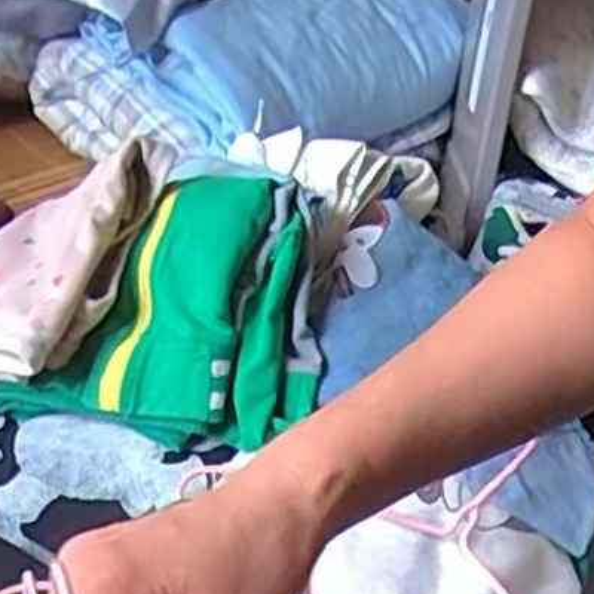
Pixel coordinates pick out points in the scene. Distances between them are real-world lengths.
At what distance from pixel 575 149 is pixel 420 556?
402 mm

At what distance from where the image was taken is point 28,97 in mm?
1059

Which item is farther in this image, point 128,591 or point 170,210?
point 170,210

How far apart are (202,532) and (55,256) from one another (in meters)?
0.365

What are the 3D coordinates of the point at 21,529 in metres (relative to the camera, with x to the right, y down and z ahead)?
(-0.162, 0.137, 0.583)

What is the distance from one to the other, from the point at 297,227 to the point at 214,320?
76mm

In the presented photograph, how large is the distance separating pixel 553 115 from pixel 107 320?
0.402m

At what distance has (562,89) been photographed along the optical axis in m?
0.795

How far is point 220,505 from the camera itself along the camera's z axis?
0.335m

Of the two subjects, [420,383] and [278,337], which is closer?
[420,383]

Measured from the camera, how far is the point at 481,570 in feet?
1.832

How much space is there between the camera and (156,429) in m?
0.598

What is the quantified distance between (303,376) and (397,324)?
0.264 ft

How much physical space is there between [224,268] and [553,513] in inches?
9.64

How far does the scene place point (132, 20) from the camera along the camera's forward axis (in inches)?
34.07

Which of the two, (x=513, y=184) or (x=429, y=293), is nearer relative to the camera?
(x=429, y=293)

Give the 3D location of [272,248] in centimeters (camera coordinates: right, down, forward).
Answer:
(-1.5, -3.0, 61.3)

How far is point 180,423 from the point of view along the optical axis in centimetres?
59.5

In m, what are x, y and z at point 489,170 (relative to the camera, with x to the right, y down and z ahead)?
(0.152, -0.101, 0.796)

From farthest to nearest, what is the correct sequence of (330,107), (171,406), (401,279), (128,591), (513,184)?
(330,107)
(513,184)
(401,279)
(171,406)
(128,591)

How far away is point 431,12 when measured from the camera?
1.053 metres

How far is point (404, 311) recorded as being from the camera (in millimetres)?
653

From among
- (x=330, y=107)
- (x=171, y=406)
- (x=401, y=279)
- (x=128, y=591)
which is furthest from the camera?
(x=330, y=107)
